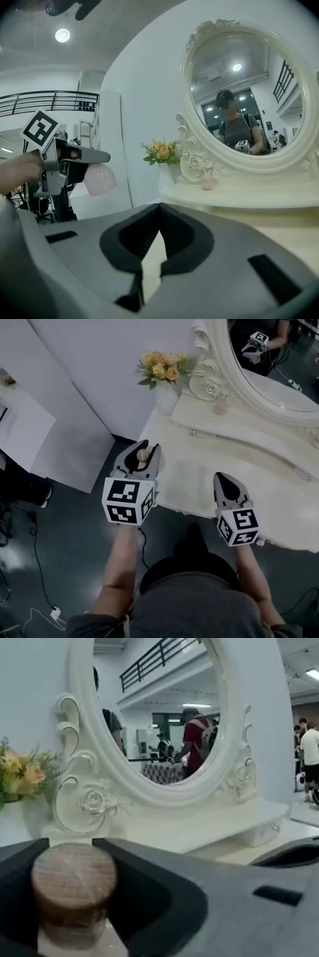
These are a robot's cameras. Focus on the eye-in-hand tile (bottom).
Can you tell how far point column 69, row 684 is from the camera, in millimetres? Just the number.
325
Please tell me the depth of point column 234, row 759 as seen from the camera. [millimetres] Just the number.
625
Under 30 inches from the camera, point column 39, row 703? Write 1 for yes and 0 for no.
1
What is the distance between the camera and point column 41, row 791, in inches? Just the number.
13.6
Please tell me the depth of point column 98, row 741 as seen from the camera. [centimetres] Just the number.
37.0
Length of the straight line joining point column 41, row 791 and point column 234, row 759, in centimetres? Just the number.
56.0
